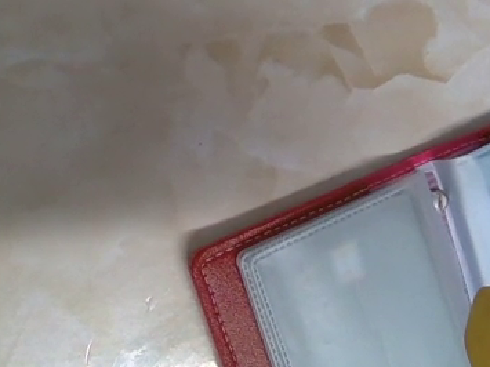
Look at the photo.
Q: Is the tool tip left of the red folding card holder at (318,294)?
A: yes
Q: Would the gripper still be short of the red folding card holder after advancing 3 cm in the direction it points?
A: yes
